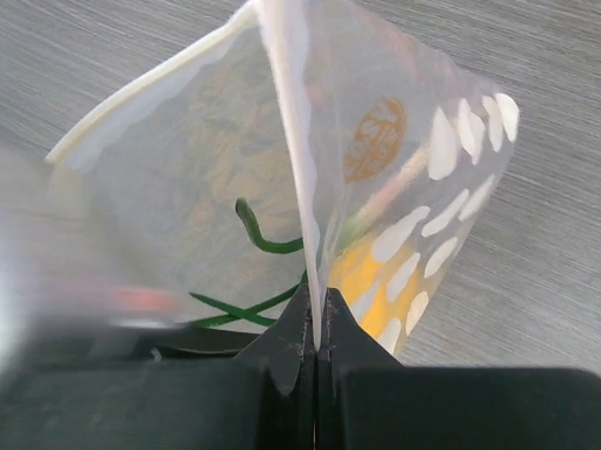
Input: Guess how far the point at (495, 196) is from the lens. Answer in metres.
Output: Approximately 0.330 m.
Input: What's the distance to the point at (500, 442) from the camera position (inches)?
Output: It's about 1.2 in away.
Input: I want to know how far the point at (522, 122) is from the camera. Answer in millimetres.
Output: I'd estimate 325 mm.
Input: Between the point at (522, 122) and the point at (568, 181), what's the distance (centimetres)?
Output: Just about 5.4 cm.
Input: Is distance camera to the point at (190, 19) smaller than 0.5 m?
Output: Yes.
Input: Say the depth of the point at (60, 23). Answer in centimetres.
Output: Approximately 46.6 cm.
